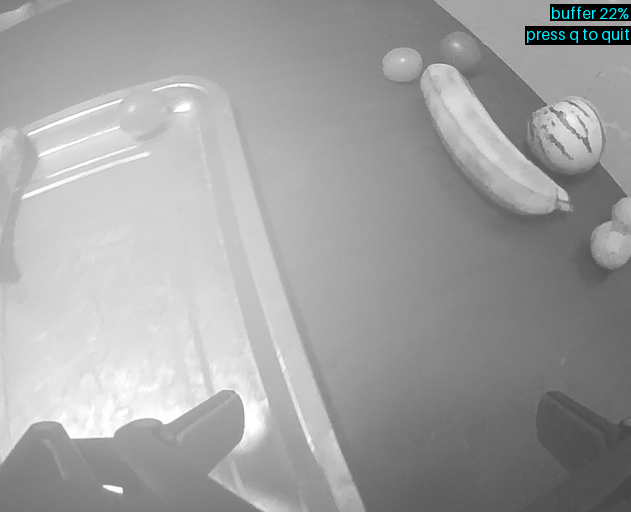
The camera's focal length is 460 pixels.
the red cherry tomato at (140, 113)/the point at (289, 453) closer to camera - the point at (289, 453)
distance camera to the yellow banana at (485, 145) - 9.2 inches
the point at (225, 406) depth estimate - 4.9 inches
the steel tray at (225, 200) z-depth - 9.4 inches
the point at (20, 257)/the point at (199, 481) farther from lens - the point at (20, 257)
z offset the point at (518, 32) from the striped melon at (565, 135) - 3.0 inches
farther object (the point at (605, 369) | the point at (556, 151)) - the point at (556, 151)
